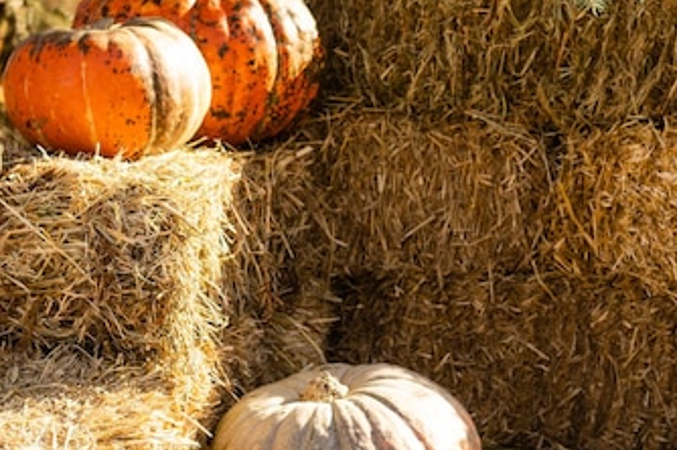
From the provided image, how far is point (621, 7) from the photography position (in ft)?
15.5

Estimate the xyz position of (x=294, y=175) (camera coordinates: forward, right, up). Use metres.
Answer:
(4.84, -0.15, 0.17)

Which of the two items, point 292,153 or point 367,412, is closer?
point 367,412

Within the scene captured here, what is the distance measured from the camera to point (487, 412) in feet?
17.2

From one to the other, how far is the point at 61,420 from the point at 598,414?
2284 millimetres

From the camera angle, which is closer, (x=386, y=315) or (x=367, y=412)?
(x=367, y=412)

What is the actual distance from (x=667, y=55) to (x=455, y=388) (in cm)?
145

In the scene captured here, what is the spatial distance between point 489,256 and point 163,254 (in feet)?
5.00

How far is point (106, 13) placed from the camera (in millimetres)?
4935

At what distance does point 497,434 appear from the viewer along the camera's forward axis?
5246 mm

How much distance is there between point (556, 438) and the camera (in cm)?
521

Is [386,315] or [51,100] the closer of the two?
[51,100]

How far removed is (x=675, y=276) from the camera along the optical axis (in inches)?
191

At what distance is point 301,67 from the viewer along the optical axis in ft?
16.2

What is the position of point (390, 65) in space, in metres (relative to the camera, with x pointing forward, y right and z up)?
(5.05, 0.18, 0.56)

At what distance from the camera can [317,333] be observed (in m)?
4.90

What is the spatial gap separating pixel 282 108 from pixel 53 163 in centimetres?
112

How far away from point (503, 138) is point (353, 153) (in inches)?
21.4

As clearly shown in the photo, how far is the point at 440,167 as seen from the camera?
5026mm

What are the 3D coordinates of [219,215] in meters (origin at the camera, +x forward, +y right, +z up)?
(4.23, -0.35, 0.03)

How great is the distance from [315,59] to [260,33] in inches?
11.2
